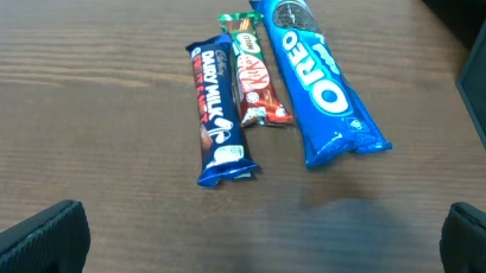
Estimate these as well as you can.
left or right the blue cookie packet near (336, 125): right
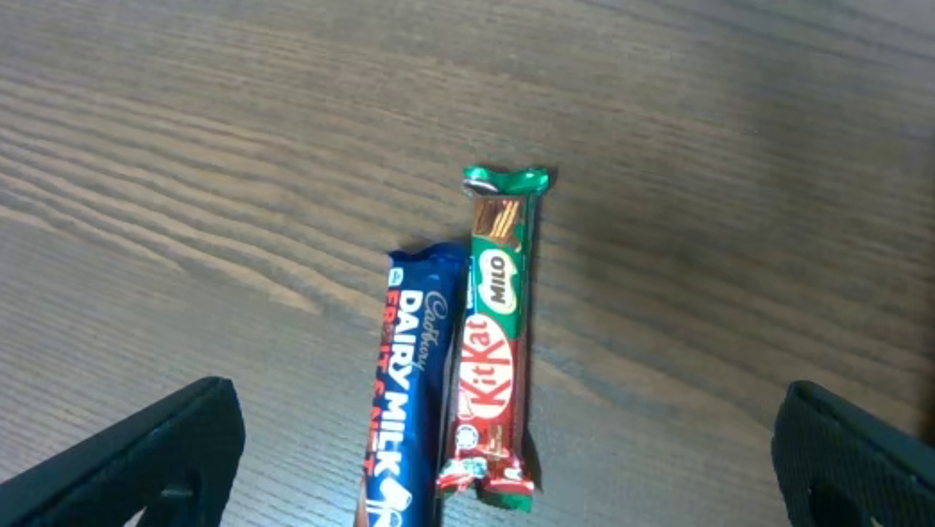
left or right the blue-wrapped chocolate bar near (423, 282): left
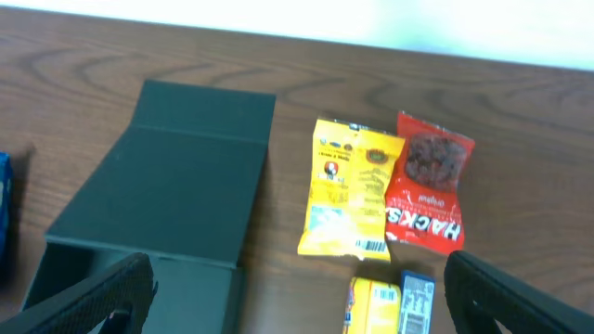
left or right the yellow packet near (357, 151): right
